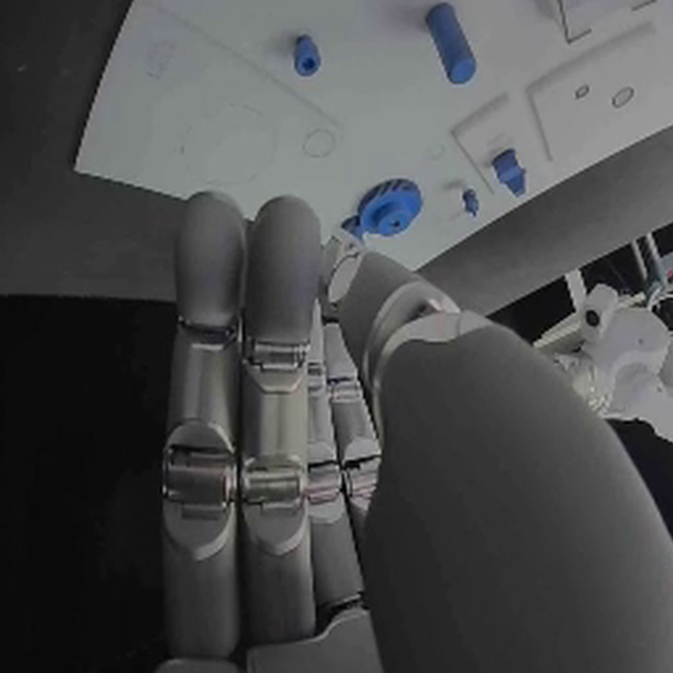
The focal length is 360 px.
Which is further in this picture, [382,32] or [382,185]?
[382,185]

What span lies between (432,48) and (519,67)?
7.1 centimetres

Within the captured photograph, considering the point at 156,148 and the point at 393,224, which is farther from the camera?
the point at 393,224

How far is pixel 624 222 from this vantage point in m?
0.47

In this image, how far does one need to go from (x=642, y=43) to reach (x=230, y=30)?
0.911 ft

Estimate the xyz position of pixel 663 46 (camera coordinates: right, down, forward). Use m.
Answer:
(0.236, -0.201, 0.166)

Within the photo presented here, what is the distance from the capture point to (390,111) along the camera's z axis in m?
0.23

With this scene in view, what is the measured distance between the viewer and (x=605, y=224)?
0.46m

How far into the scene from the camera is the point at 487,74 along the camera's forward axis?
8.34 inches

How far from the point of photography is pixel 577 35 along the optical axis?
159 millimetres

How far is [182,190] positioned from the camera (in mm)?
247

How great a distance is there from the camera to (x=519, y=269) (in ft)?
1.85

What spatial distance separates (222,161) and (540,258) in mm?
523

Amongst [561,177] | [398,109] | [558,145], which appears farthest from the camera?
[561,177]

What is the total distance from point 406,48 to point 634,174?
0.38 m

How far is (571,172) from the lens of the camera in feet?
1.06

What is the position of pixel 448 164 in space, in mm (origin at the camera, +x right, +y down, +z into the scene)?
(93, -125, 293)

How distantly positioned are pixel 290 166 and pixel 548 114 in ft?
0.69

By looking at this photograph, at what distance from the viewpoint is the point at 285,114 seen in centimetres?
21.7

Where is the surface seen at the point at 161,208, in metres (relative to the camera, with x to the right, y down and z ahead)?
(-0.138, -0.080, 0.263)

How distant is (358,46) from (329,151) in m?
0.08

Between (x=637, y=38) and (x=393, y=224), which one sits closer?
(x=637, y=38)

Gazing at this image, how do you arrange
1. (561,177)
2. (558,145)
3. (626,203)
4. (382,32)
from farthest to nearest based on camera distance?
(626,203)
(561,177)
(558,145)
(382,32)
